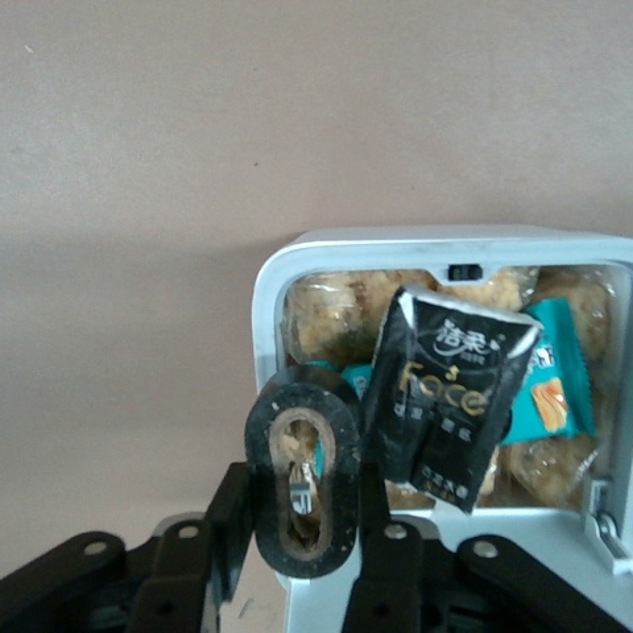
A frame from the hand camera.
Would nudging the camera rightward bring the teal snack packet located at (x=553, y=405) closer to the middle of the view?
Yes.
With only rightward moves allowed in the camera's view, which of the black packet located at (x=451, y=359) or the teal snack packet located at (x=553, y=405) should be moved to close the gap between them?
The black packet.
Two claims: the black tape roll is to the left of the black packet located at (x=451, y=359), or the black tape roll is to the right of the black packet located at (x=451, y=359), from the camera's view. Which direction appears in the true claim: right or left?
Left.
